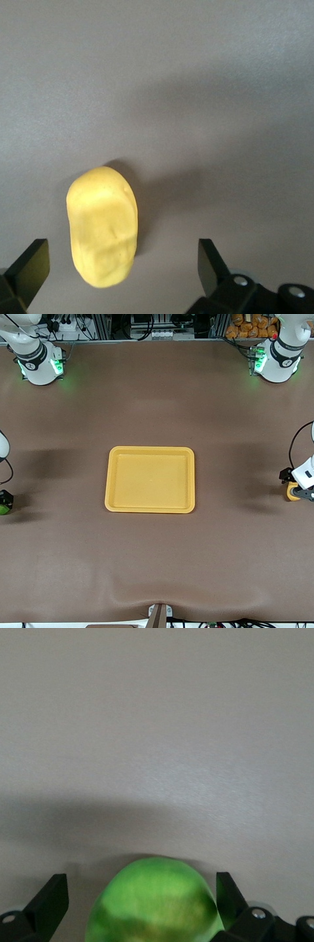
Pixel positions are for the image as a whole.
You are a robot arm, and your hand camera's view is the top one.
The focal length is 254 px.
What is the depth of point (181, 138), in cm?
20.5
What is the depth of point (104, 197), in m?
0.177
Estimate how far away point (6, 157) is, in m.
0.216
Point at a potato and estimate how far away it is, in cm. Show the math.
Position in the image: (103, 225)
Edges: (97, 167), (110, 285)
Apparent size = √((110 − 97)² + (285 − 167)²) = 119 px
Real size ≈ 8.7 cm
Distance from the camera = focal length × real size ÷ apparent size = 254 × 8.7 ÷ 119 = 18.6 cm
